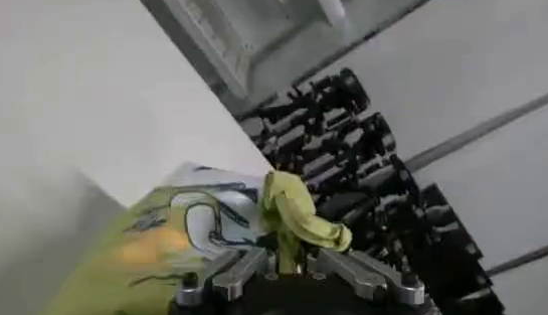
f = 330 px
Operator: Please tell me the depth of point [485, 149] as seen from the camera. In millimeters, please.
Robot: It's roughly 1986 mm from the lens.
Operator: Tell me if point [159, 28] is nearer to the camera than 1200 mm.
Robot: Yes
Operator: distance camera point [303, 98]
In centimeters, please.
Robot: Around 134.5 cm.
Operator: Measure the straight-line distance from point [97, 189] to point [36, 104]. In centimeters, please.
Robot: My estimate is 7.6 cm.
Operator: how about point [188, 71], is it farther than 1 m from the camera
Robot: No
